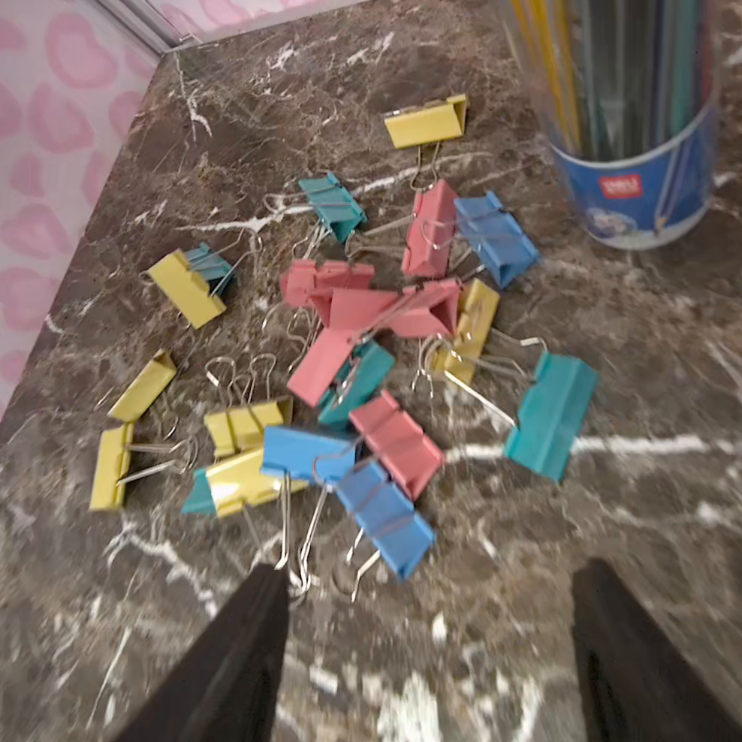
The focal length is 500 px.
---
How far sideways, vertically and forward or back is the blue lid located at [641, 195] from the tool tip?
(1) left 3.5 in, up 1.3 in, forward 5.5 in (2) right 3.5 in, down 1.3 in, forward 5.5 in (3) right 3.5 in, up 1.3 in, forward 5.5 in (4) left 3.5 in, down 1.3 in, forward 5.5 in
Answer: (3) right 3.5 in, up 1.3 in, forward 5.5 in
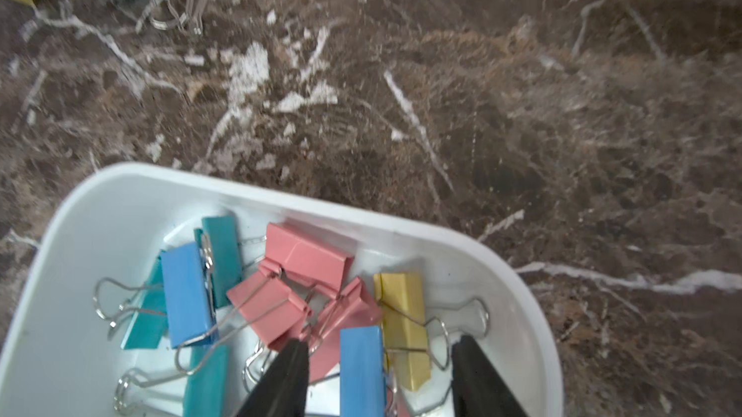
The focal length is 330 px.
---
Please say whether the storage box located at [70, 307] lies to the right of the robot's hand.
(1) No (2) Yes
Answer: (1) No
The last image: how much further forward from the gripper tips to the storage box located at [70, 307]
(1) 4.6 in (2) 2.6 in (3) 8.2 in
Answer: (2) 2.6 in
